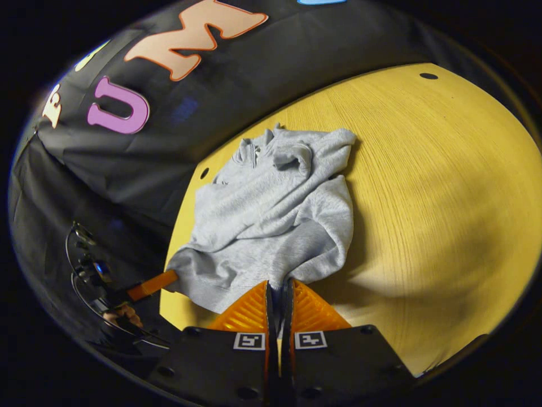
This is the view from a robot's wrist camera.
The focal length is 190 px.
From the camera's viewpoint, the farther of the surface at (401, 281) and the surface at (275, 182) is the surface at (275, 182).
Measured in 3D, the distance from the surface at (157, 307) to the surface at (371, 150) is 113.2 centimetres.
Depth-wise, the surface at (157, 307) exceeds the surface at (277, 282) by 53.4 centimetres.
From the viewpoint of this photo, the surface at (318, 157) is 25.0 centimetres away.
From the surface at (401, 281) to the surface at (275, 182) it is 24.6 centimetres.
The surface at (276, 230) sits 25.9 centimetres from the camera.
